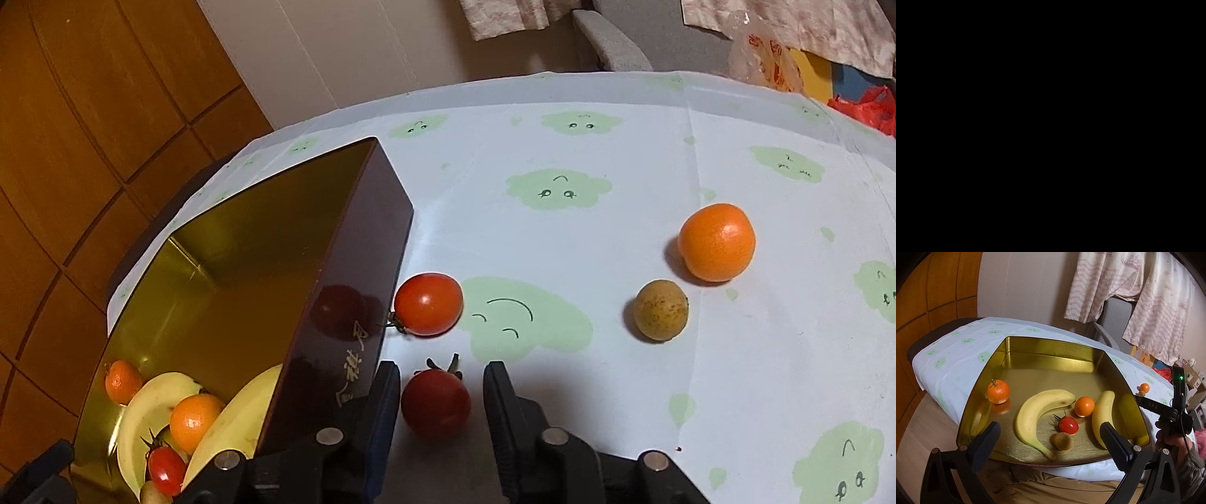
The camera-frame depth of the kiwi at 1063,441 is 15.2 cm.
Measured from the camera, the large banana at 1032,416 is 16.2 cm away.
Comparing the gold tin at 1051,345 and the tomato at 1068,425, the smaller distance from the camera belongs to the tomato.
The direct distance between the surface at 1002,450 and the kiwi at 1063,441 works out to 8.9 cm.
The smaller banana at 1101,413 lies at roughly 18.3 cm from the camera.
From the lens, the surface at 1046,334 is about 45.6 cm away.
